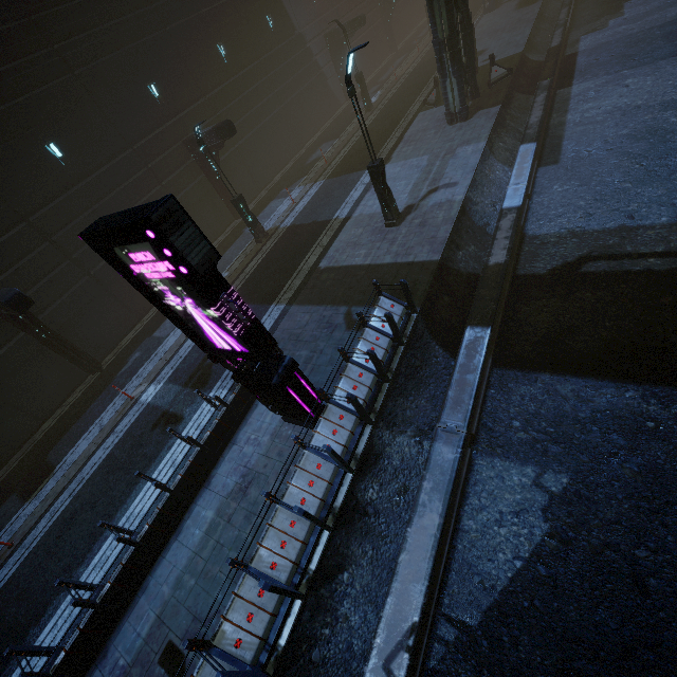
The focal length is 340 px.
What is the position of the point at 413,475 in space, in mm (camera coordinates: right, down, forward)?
(1729, 3176, 7848)

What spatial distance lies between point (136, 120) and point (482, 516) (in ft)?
71.5

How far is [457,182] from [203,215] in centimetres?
1441

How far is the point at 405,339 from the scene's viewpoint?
9.34 metres

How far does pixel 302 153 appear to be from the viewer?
2548 centimetres

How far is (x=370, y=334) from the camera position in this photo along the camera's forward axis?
9125 millimetres

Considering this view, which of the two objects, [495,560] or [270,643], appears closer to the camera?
[270,643]

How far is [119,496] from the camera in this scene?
9.91m

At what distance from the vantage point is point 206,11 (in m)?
19.1

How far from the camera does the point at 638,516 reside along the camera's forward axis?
598cm

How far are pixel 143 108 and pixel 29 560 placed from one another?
63.5 feet

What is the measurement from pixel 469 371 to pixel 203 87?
2193 centimetres

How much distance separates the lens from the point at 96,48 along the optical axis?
49.4ft

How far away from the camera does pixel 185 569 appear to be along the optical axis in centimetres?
759

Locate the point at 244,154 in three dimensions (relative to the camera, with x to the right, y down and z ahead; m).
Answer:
(-6.08, -11.92, 21.98)

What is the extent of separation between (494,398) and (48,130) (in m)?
19.7

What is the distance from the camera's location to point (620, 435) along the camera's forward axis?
22.5ft

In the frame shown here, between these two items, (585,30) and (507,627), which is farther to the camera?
(585,30)

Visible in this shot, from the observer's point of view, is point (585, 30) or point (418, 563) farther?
point (585, 30)

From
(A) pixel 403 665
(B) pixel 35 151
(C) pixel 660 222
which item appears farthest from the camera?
(B) pixel 35 151

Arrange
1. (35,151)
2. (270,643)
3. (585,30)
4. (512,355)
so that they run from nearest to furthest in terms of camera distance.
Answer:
(270,643) < (512,355) < (35,151) < (585,30)

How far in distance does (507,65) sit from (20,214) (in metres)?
26.2

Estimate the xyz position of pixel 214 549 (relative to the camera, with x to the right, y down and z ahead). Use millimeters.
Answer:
(-2801, 4756, 7629)
